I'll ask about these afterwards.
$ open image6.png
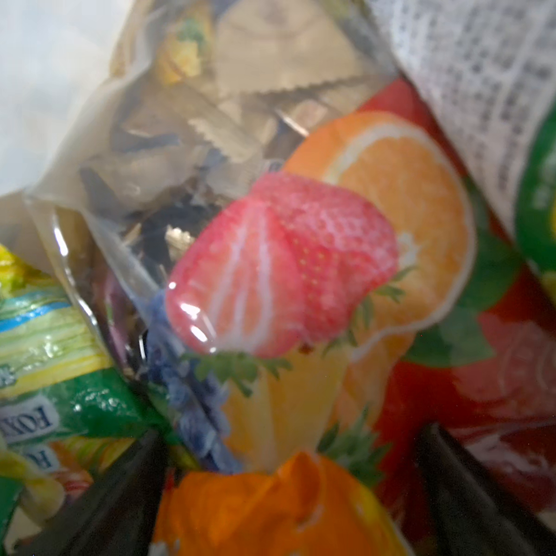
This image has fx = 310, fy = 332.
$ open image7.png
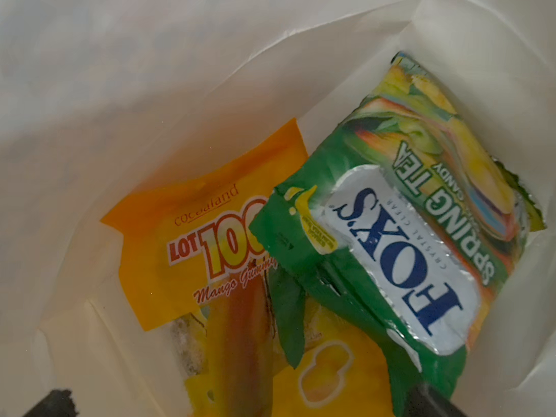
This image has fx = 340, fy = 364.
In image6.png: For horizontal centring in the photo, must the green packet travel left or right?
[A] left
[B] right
[B]
